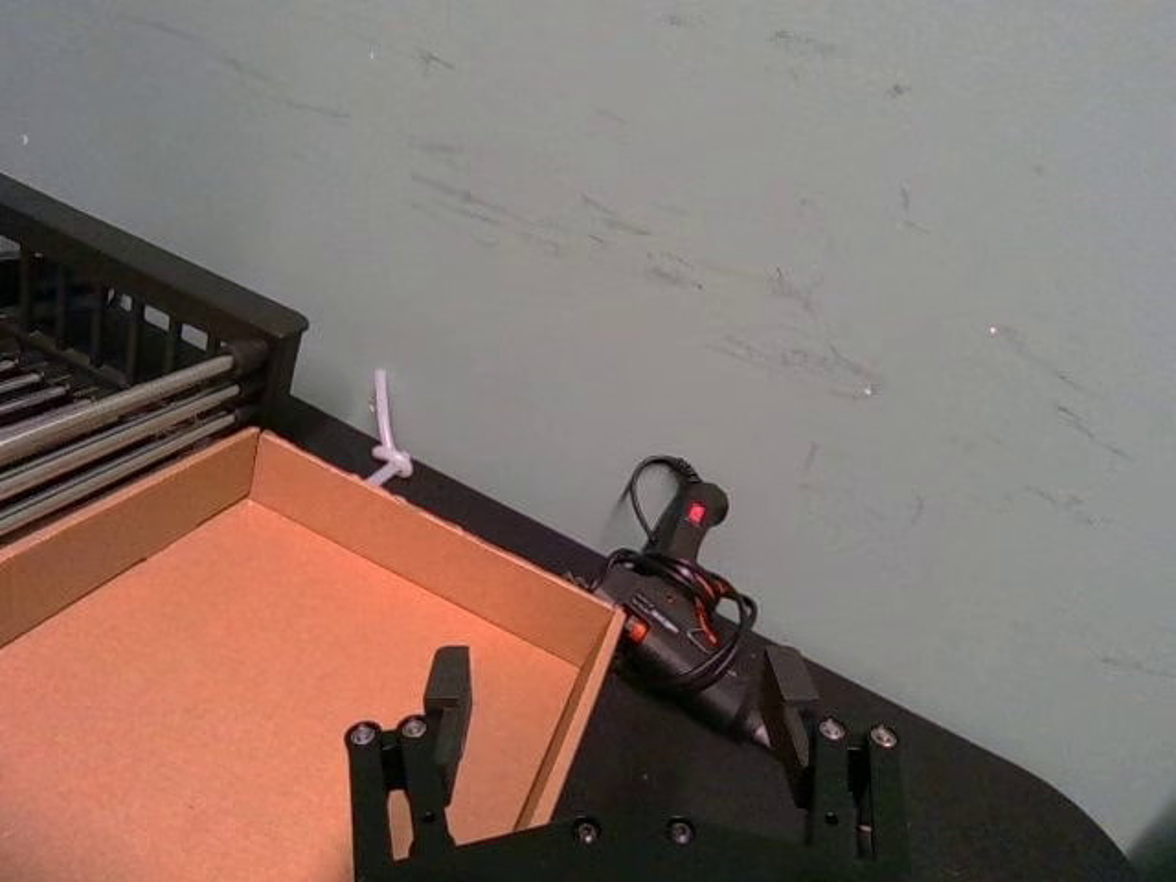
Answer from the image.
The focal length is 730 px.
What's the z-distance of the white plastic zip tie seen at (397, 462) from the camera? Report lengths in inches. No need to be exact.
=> 17
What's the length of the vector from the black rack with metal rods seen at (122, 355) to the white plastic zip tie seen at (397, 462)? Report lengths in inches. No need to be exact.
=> 6
